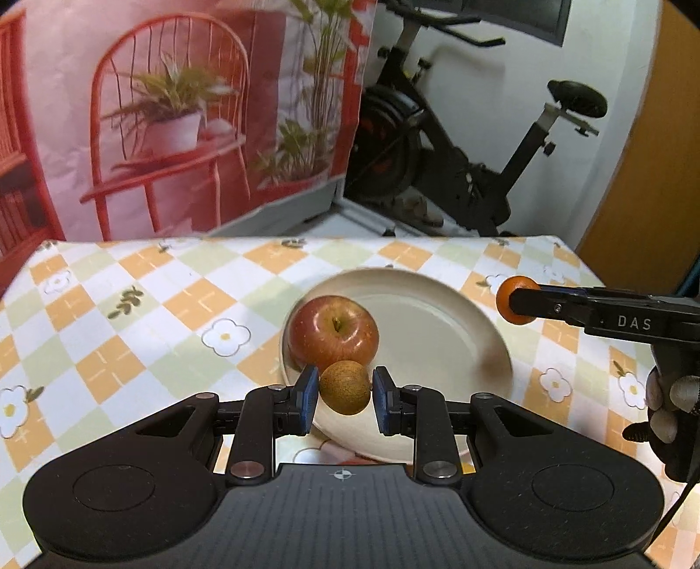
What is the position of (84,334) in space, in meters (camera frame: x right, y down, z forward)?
(-0.252, 0.037, 0.243)

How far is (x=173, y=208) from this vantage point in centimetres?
71.3

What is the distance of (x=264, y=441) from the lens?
0.073m

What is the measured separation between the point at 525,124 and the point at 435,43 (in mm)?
525

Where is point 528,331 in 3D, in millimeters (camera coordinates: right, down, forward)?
(208, 41, 324)

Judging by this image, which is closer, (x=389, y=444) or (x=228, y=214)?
(x=389, y=444)

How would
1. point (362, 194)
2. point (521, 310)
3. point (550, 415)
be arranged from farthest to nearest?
point (362, 194)
point (550, 415)
point (521, 310)

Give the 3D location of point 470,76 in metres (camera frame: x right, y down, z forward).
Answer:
(0.530, -0.911, 1.063)

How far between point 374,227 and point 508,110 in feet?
2.532

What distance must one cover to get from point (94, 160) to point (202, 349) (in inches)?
21.24

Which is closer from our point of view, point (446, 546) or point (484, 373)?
point (446, 546)

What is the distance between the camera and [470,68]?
1042 millimetres

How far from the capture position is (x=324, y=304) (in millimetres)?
231

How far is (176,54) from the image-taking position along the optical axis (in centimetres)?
48.0

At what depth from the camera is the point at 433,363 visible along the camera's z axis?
0.908 feet

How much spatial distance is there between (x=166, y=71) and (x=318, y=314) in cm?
65.3

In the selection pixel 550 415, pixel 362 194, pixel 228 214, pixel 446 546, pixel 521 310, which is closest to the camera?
pixel 446 546

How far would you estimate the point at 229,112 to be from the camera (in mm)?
692

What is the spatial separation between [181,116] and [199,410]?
74.1 centimetres

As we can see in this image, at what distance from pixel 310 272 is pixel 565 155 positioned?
1251 millimetres

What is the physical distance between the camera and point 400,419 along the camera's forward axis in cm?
10.6

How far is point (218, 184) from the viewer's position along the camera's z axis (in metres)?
0.793

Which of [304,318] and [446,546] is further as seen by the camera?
[304,318]
